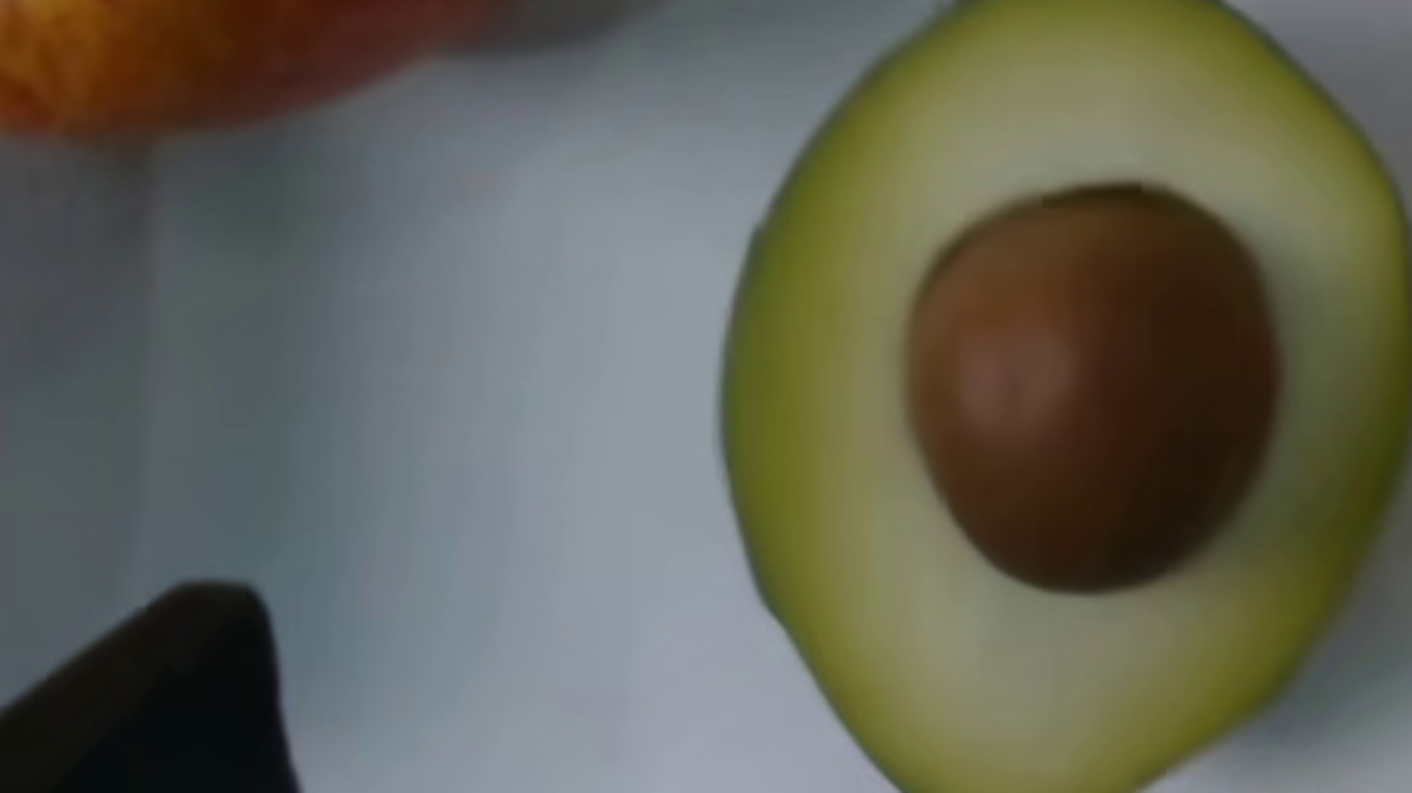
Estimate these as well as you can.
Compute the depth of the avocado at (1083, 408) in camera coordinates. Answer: 16.2 centimetres
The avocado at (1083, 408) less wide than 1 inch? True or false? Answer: false
